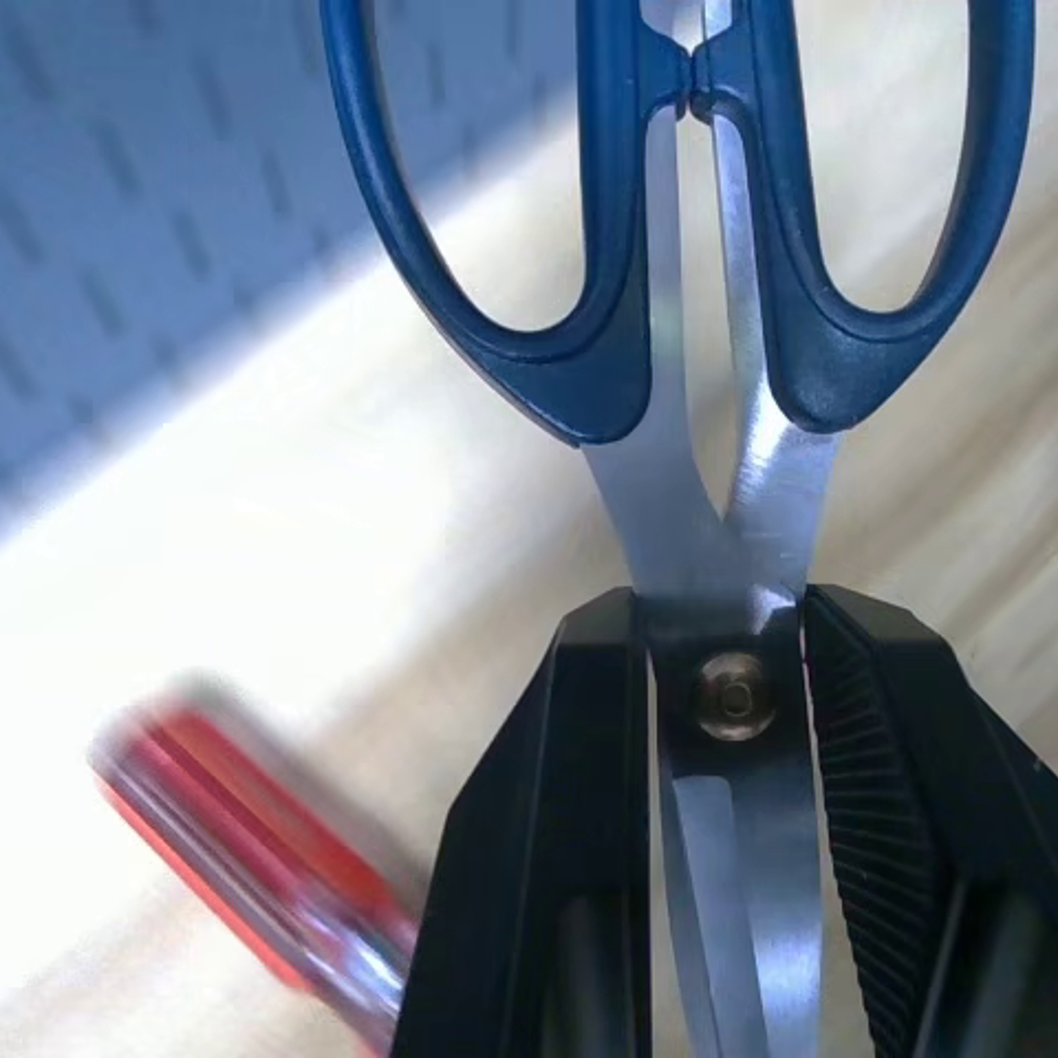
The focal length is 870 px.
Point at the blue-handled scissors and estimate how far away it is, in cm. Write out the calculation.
Position in the image: (717, 578)
Edges: (677, 45), (677, 970)
Apparent size = 970 - 45 = 925 px
Real size ≈ 10.2 cm
Distance from the camera = focal length * real size / apparent size = 870 * 10.2 / 925 = 9.6 cm
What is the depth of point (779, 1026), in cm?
10.1
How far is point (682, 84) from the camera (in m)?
0.085
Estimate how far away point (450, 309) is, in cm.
8.5
